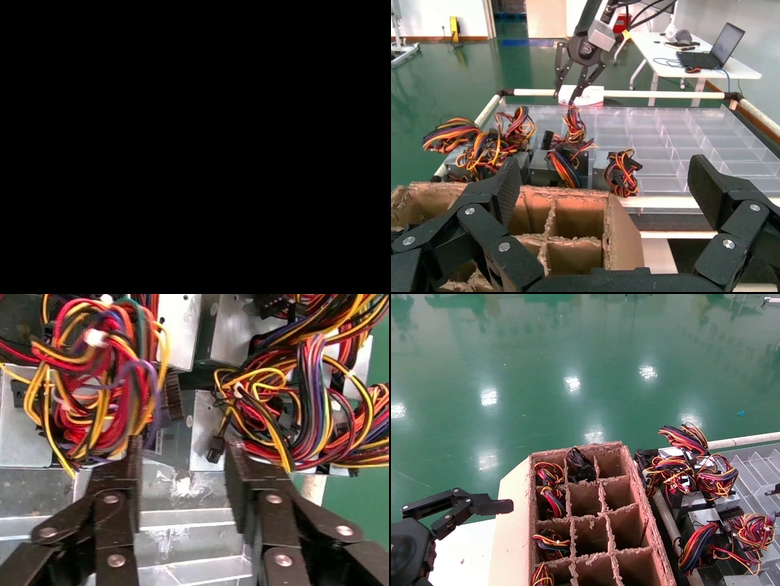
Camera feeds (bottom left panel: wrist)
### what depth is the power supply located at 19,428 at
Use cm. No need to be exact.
27cm

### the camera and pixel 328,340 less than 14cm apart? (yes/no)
No

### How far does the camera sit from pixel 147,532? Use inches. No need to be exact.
18in

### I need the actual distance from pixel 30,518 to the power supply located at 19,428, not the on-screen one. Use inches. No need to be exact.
5in

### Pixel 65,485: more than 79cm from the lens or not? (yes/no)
No

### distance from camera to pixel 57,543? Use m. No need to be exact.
0.10m

